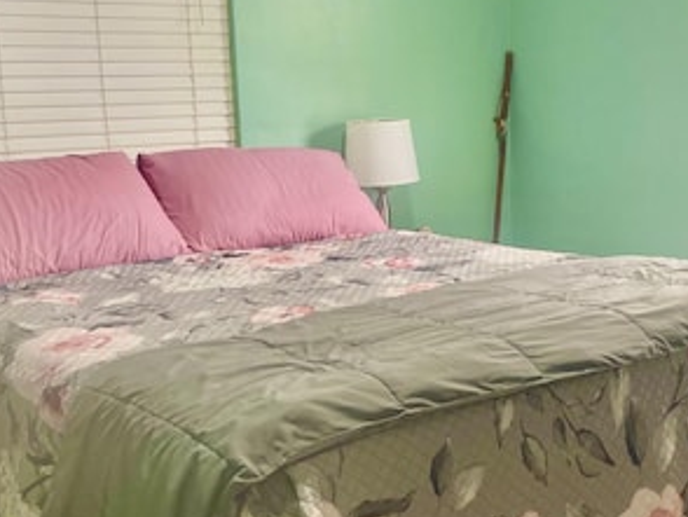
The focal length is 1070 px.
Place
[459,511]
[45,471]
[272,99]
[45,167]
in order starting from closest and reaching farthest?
[459,511] → [45,471] → [45,167] → [272,99]

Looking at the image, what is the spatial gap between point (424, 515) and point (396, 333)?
40cm

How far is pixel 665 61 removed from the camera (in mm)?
3626

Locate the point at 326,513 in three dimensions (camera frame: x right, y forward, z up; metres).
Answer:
(-0.02, 1.44, -0.34)

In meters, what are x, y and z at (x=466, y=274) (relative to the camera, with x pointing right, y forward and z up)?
(0.30, 2.57, -0.04)

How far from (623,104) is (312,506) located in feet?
9.06

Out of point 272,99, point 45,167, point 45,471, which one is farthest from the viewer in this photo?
point 272,99

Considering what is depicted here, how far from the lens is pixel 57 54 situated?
3.30m

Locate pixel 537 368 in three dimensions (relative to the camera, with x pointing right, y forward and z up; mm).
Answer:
(310, 1688, -177)

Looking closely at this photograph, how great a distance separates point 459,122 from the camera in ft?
13.7

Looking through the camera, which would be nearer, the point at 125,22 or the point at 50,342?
the point at 50,342

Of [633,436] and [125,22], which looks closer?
[633,436]

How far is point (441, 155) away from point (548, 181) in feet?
1.45

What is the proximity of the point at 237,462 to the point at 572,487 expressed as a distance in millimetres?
606

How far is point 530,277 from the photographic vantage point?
7.56 feet

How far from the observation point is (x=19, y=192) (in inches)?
114

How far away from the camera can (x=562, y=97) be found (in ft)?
13.3

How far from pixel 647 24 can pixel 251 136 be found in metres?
1.44

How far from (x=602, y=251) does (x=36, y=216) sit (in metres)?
2.08

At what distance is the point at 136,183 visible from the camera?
3.09 meters

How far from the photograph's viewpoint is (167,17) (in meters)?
3.48

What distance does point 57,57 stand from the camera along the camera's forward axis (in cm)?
330
